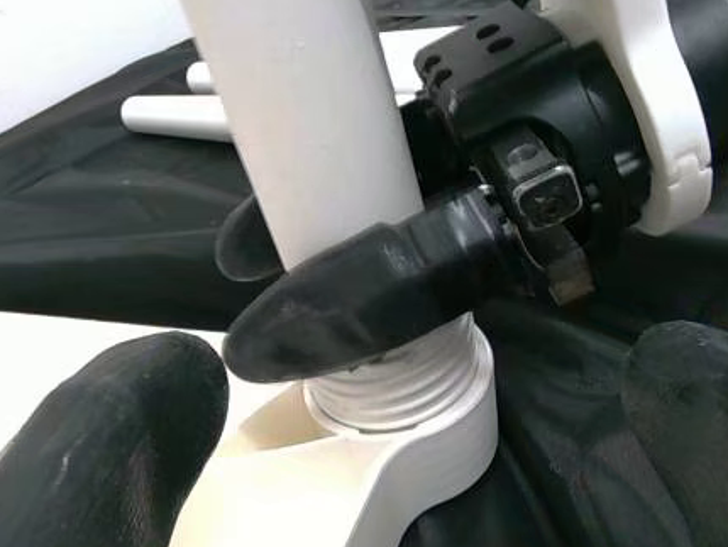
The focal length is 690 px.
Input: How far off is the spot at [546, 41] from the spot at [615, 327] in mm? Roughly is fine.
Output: 127
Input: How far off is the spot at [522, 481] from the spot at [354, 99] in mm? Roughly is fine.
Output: 119
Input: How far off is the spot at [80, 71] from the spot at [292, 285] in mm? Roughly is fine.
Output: 575
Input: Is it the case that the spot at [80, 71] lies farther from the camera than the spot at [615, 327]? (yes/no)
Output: yes
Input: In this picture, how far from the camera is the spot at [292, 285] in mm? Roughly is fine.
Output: 139
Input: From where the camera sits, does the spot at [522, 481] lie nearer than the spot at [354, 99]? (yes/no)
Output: no
